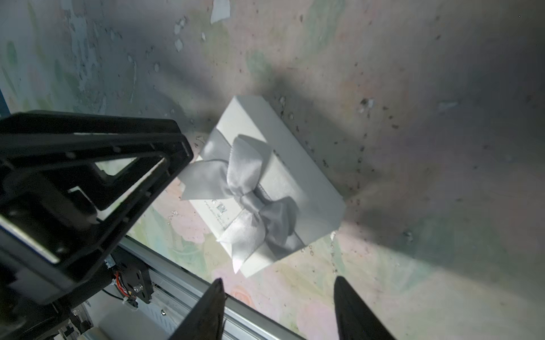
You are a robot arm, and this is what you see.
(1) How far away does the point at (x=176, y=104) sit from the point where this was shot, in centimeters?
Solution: approximately 15.5cm
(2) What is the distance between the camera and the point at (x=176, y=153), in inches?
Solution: approximately 4.6in
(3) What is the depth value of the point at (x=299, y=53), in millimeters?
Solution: approximately 103mm
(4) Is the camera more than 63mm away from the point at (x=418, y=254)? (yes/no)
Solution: yes
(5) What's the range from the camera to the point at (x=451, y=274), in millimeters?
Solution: approximately 100mm
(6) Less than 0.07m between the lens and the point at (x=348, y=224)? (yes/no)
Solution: no
